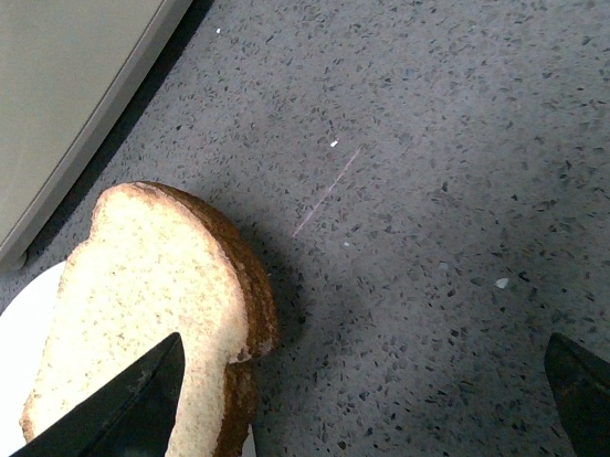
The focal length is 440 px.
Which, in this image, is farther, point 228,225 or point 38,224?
point 38,224

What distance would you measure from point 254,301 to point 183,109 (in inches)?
5.20

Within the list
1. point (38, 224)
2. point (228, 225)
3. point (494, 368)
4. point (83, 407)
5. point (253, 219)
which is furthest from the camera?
point (38, 224)

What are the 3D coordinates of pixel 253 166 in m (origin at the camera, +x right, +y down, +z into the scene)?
(-0.021, -0.026, 0.187)

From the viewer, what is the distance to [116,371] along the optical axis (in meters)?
0.157

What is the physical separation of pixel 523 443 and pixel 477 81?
0.363ft

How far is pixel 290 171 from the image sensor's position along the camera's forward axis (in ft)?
0.578

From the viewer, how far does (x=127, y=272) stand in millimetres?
157

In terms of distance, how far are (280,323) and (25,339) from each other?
0.149m

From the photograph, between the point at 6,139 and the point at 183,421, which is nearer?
the point at 183,421

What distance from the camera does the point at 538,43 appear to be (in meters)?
0.137

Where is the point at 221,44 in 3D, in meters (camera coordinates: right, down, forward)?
(-0.040, -0.089, 0.216)

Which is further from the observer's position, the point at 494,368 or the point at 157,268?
the point at 157,268

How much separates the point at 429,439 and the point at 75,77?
203 mm

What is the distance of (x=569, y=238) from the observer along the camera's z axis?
119mm

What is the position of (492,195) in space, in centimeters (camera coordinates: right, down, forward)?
(5.7, -1.0, 13.3)

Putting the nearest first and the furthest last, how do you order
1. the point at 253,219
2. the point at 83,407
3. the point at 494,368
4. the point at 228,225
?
1. the point at 83,407
2. the point at 494,368
3. the point at 228,225
4. the point at 253,219

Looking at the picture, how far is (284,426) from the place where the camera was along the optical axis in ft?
0.494

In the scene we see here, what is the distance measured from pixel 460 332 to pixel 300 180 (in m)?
0.082

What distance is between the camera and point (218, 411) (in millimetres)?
120

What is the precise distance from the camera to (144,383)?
0.081 m

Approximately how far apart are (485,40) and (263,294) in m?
0.111

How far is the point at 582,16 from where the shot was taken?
0.132m
